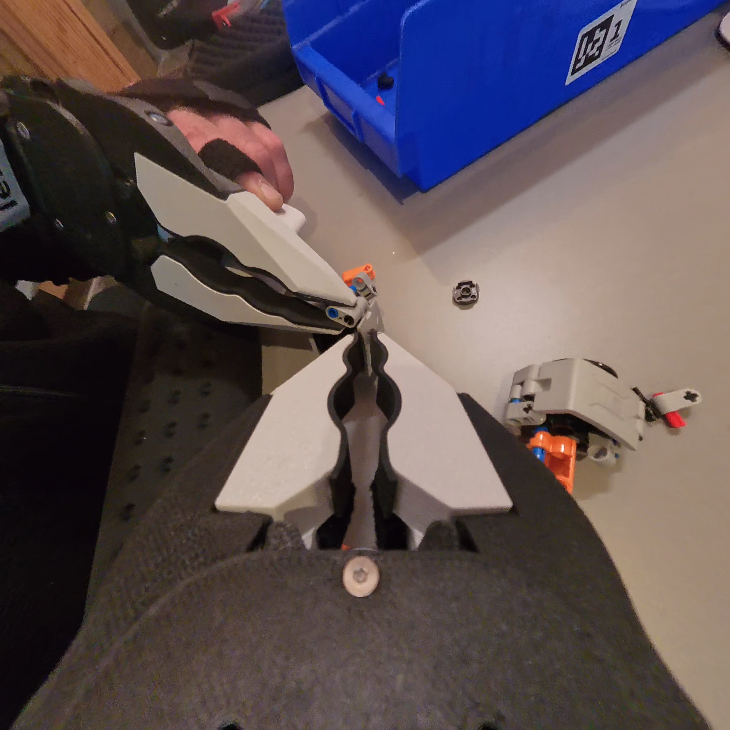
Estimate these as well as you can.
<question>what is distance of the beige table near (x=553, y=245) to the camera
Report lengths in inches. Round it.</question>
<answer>7 in</answer>
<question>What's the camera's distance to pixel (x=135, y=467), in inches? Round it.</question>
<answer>7 in</answer>
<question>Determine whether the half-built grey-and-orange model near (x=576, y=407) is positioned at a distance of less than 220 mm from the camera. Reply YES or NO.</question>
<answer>YES</answer>
